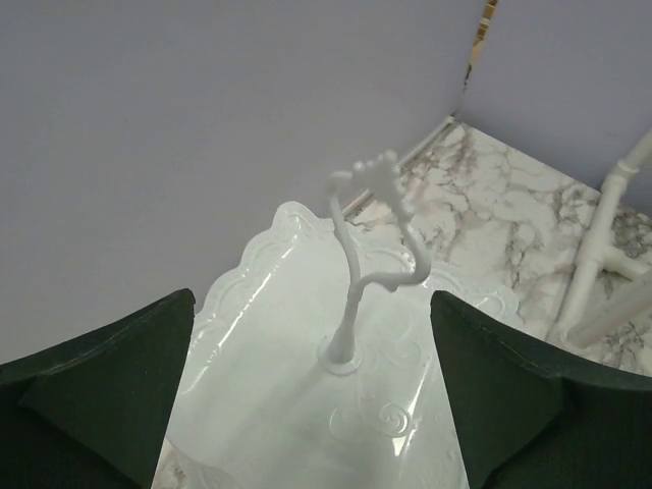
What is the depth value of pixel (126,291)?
around 35.4 centimeters

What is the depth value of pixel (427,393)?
around 18.5 centimeters

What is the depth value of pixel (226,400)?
around 17.8 centimeters

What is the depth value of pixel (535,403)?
around 7.5 centimeters

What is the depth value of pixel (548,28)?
around 61.7 centimeters

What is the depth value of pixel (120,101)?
around 25.8 centimeters

